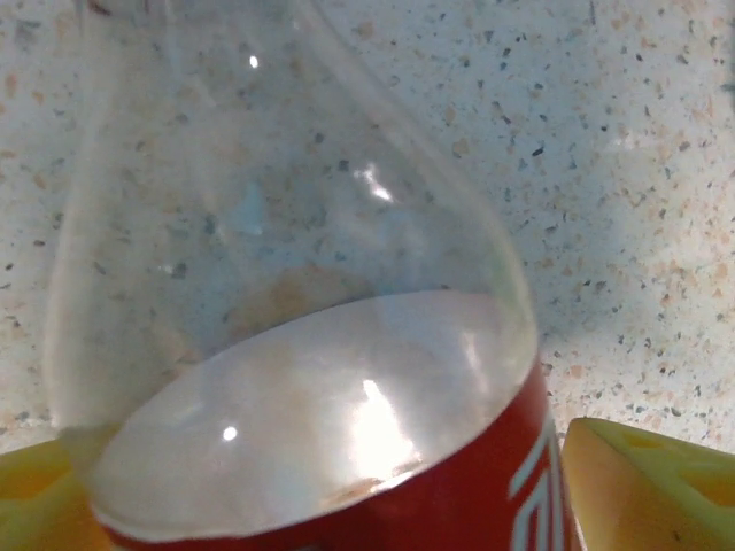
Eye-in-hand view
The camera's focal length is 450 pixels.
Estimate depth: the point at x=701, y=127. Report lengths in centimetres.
The distance between the lens and the point at x=701, y=127 is 11.1 cm.

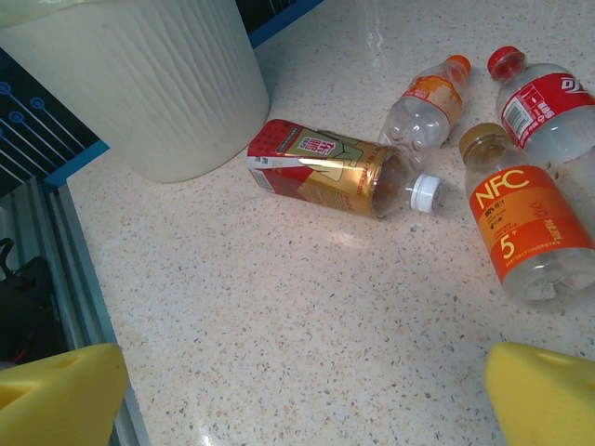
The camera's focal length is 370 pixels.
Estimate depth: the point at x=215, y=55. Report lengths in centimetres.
The distance between the lens and the point at x=215, y=55 is 37.6 cm.

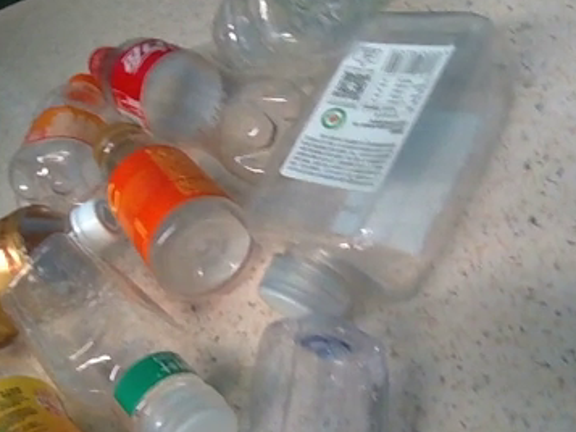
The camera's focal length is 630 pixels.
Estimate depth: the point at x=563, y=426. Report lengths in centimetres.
The distance between the lens and the point at x=563, y=426 is 22.8 cm.

